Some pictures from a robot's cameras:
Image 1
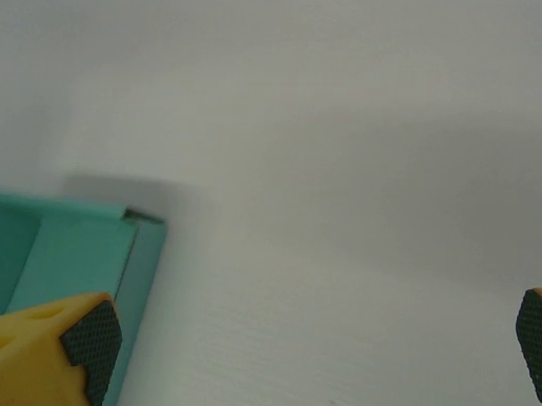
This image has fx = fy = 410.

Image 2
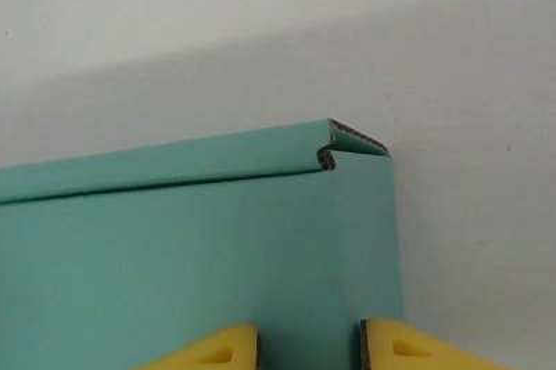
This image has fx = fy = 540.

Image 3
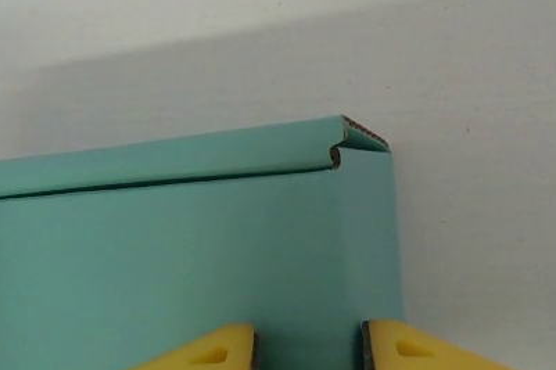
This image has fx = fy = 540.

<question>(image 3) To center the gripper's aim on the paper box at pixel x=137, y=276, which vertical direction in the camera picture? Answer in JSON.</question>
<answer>{"estimate": "up"}</answer>
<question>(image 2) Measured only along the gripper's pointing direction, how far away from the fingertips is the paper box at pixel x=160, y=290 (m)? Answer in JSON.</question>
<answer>{"estimate_m": 0.006}</answer>
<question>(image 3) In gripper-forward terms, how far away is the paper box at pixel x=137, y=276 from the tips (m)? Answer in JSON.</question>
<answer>{"estimate_m": 0.009}</answer>
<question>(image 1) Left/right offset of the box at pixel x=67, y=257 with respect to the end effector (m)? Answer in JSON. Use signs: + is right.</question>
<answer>{"right_m": -0.167}</answer>
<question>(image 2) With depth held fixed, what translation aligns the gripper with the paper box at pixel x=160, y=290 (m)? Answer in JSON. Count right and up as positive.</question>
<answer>{"right_m": -0.027, "up_m": 0.009}</answer>
